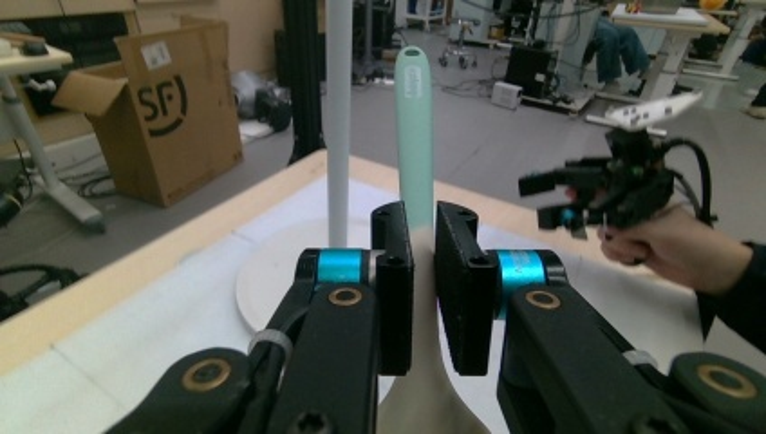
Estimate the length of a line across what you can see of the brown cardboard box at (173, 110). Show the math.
Real size ≈ 69.7 cm
Edge pixels: (121, 38), (219, 173)
Size in pixels = √((219 - 121)² + (173 - 38)²) = 167 px
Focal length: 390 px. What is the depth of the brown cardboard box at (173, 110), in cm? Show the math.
Distance = focal length · real size / size in pixels = 390 · 69.7 / 167 = 162.8 cm
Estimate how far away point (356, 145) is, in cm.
231.7
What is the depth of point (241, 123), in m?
2.38
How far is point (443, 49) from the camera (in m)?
4.47
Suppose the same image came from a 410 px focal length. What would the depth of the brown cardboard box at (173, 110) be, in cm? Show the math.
Distance = focal length · real size / size in pixels = 410 · 69.7 / 167 = 171.1 cm
